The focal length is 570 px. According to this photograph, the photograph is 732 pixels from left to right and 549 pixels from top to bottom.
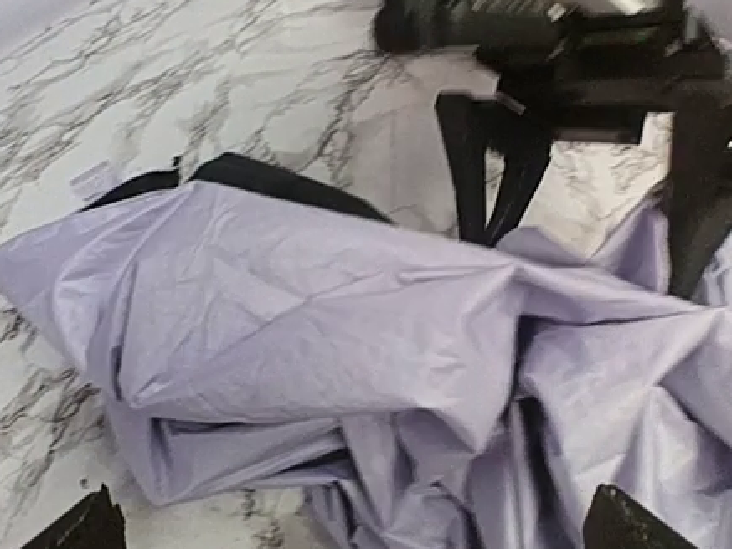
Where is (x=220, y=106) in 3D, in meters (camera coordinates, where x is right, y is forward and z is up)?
(-0.111, 0.406, 0.127)

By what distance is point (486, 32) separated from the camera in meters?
0.14

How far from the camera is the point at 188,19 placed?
505mm

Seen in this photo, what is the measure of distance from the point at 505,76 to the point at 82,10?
0.54 meters

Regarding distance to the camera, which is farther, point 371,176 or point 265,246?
point 371,176

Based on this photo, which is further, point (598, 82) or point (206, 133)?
point (206, 133)

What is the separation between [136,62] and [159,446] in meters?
0.39

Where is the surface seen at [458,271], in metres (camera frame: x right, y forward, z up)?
(0.026, 0.158, 0.001)

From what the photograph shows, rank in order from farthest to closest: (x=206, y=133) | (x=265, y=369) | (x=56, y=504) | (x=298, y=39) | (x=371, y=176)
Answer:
(x=298, y=39) → (x=206, y=133) → (x=371, y=176) → (x=56, y=504) → (x=265, y=369)

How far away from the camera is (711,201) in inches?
6.13

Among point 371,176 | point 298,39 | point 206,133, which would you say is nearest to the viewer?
point 371,176

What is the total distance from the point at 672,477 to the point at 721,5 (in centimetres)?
62.6

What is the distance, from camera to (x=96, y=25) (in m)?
0.51

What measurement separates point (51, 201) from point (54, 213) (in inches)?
0.52

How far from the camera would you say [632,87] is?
171mm

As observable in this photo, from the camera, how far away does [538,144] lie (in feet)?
0.83

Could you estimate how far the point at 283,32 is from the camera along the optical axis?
47.8 centimetres

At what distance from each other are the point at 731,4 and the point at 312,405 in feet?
2.27

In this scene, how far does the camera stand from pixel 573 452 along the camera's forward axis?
15.2 centimetres

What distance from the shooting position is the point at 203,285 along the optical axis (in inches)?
6.61

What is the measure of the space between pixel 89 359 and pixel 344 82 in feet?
1.04

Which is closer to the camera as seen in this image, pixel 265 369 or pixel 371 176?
pixel 265 369

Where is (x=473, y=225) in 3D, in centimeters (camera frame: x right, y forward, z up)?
(4.6, 23.8, 2.1)
